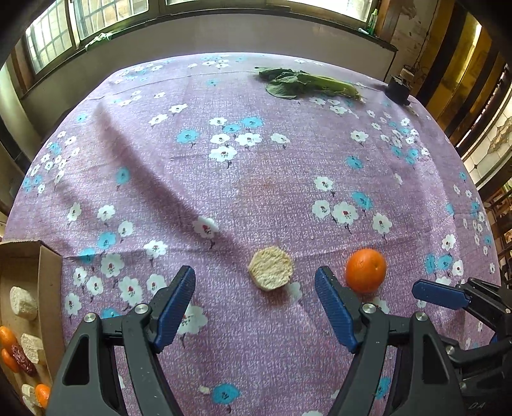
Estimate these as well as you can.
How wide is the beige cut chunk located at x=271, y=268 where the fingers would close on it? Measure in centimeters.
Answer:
About 3.0 cm across.
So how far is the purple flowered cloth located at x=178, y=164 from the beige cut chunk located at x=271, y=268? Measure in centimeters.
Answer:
Estimated: 13.7 cm.
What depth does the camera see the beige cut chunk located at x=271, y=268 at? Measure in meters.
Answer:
I'd say 0.125 m.
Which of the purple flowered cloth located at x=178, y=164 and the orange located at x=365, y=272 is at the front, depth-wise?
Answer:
I'd say the orange.
